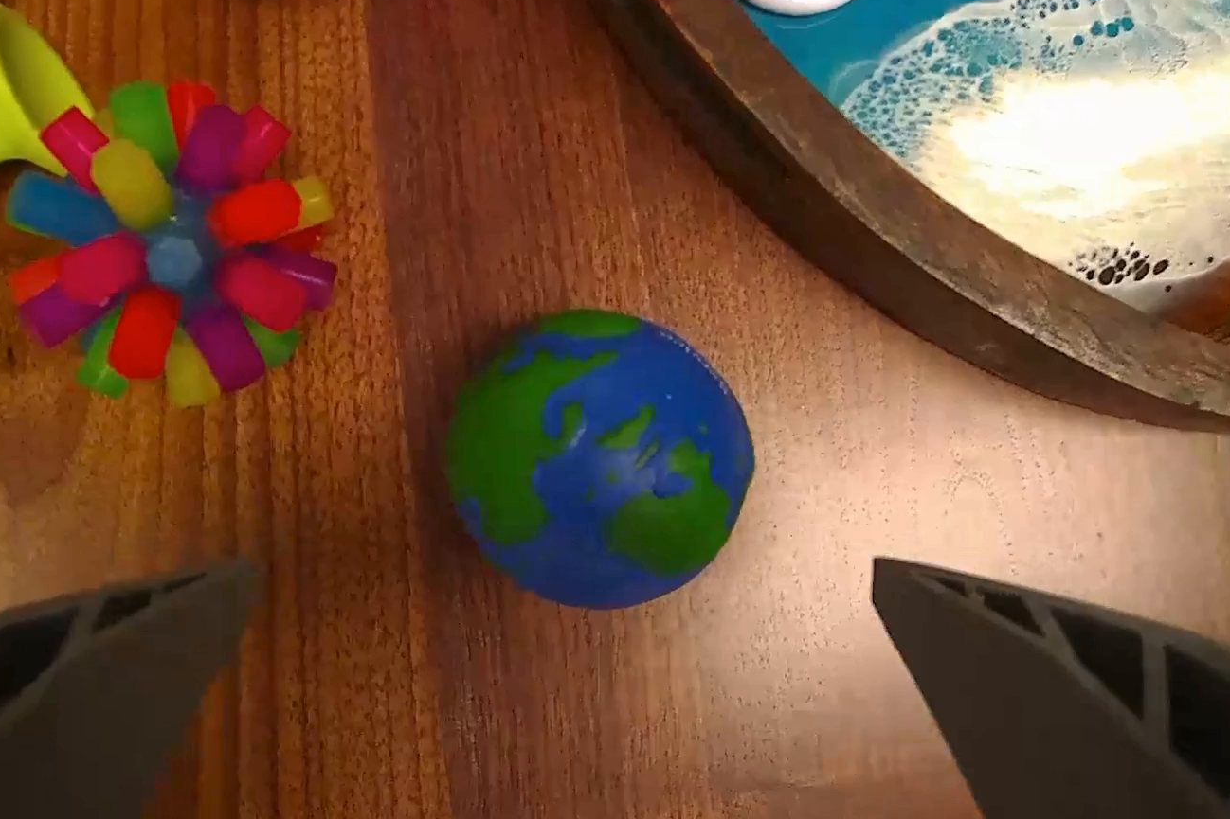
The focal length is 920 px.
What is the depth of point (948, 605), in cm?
9.6
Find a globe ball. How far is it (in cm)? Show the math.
Pixel: (602, 454)
Endpoints: (490, 353), (705, 568)
Size in pixels = sqrt((705 - 490)^2 + (568 - 353)^2) = 304 px
Actual size ≈ 6.2 cm
Depth = focal length * actual size / size in pixels = 920 * 6.2 / 304 = 18.8 cm
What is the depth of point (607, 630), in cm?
23.1
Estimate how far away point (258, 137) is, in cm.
20.6
